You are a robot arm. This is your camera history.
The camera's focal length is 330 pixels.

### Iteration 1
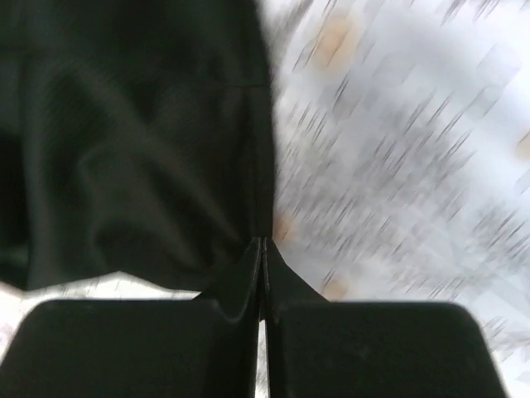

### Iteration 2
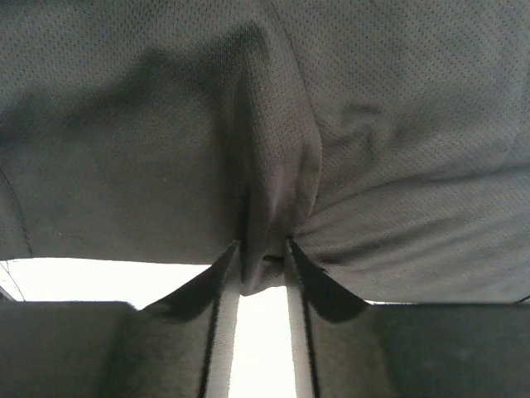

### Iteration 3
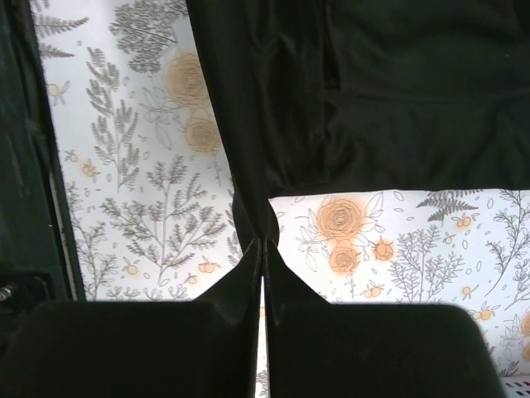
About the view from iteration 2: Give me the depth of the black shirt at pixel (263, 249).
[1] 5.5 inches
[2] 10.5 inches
1

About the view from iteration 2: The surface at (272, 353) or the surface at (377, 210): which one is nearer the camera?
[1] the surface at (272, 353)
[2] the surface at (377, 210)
2


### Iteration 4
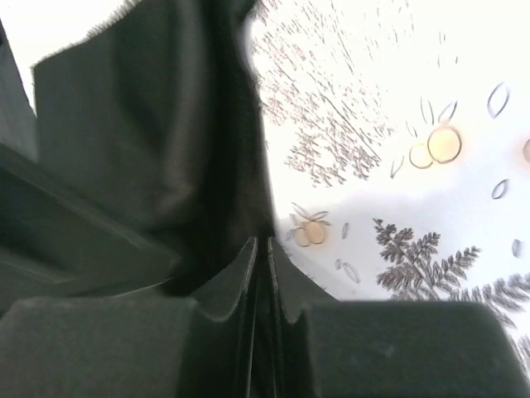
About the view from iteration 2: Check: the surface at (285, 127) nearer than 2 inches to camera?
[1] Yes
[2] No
2

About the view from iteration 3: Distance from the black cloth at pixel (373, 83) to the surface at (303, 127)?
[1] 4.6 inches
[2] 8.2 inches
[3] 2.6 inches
3

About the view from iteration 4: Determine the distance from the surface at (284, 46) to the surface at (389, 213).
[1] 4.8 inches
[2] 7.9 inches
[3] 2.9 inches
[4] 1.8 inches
3

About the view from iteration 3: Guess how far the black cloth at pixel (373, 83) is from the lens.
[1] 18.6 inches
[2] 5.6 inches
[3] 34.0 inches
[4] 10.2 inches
4

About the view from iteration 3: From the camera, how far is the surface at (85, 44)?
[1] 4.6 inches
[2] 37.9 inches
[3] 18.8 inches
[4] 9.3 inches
4

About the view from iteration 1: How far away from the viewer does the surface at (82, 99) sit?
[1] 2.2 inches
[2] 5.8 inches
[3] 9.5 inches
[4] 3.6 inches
2

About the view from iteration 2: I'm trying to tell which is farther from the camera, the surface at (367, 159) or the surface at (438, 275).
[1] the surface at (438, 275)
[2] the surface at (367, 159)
1

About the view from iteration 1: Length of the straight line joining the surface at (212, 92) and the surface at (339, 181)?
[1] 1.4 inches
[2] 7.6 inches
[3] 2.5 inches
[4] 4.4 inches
3

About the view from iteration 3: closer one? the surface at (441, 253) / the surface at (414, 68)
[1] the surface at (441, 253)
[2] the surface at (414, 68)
2

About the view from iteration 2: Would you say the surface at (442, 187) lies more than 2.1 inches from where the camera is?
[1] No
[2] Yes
2

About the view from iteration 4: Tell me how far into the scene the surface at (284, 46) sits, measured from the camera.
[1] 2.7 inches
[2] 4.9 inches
2

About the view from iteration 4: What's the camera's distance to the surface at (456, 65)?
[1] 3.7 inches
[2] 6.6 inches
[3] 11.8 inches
1

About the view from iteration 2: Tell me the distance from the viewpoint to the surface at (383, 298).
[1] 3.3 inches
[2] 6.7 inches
2

